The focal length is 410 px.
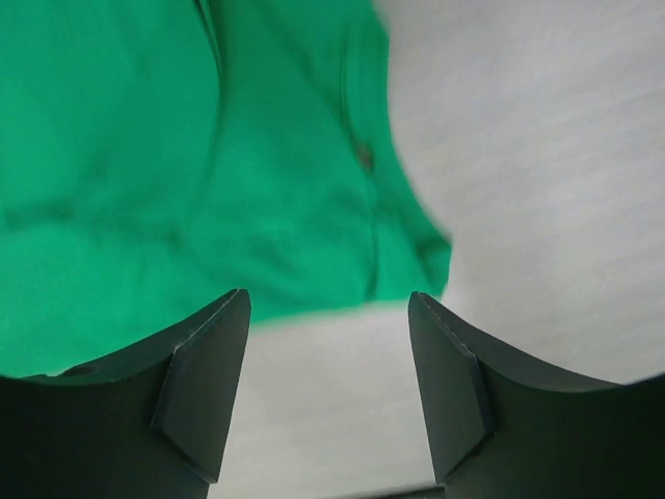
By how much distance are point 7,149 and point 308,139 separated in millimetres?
185

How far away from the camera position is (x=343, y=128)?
0.767 ft

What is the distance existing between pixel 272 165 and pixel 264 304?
0.10 m

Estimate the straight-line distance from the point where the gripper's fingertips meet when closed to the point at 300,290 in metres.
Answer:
0.14

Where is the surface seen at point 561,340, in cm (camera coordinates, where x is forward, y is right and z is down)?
(30.0, 16.9, 6.8)

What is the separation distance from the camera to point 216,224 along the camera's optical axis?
0.27m

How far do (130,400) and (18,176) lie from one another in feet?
0.87

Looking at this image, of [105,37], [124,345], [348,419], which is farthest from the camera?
[348,419]

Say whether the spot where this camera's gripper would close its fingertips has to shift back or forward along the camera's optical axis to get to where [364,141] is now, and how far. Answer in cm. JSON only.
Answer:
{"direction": "forward", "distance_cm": 8.8}

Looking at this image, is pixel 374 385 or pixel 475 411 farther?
pixel 374 385

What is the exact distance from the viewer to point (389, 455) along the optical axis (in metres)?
0.37

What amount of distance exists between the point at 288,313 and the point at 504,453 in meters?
0.24

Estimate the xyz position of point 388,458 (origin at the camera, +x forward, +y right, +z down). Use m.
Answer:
(0.372, 0.050, 0.193)

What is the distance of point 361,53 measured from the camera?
0.707 ft

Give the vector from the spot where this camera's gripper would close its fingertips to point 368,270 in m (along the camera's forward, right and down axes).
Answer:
(0.127, 0.026, -0.003)

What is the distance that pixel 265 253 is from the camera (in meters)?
0.27

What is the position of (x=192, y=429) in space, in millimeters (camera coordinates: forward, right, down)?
(91, -32, 41)

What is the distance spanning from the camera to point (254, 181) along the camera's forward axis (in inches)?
9.86

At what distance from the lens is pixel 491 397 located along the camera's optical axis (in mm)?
71

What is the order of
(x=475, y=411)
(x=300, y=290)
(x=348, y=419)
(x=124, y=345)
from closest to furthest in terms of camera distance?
(x=475, y=411) < (x=300, y=290) < (x=124, y=345) < (x=348, y=419)

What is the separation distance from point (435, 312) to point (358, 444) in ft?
0.95

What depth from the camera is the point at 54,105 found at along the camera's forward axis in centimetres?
23.4

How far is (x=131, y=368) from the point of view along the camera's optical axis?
0.07 meters

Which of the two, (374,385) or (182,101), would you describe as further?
(374,385)

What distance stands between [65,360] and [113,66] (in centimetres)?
23.8

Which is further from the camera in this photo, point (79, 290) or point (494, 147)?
point (79, 290)

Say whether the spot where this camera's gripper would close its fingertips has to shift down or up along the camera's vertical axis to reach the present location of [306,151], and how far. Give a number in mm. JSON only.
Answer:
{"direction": "up", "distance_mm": 76}
